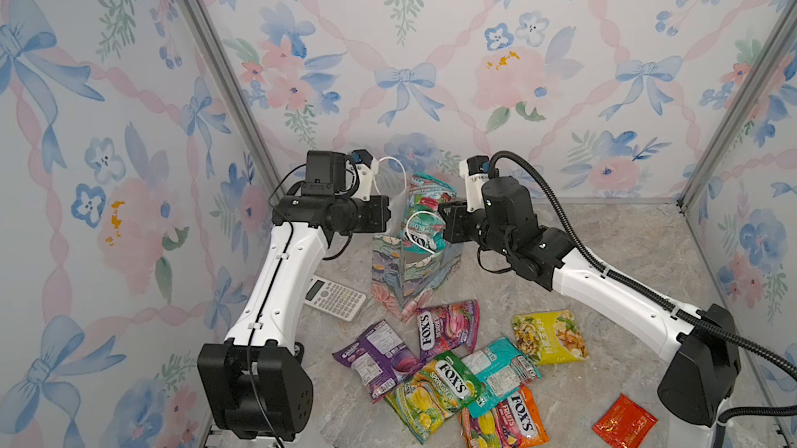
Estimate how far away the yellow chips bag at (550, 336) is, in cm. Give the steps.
Opposite edges: (518, 342), (583, 331)
Physical span ~ 15.1 cm
Span in the image = sqrt((583 - 518)**2 + (342 - 331)**2) = 66 px
Focal length ~ 420 px
Depth = focal length * physical span / span in the image = 420 * 15.1 / 66 = 96.1 cm
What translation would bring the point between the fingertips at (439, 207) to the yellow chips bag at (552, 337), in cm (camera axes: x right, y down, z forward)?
24.5, 27.7, 14.5
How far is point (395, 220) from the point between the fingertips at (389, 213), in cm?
3.9
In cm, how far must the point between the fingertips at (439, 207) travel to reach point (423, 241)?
7.5
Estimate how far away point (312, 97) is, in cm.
101.5
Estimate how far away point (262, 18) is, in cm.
87.7
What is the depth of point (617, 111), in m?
1.05
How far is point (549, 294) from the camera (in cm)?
103.6
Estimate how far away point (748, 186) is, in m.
1.02
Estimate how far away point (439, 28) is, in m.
0.91
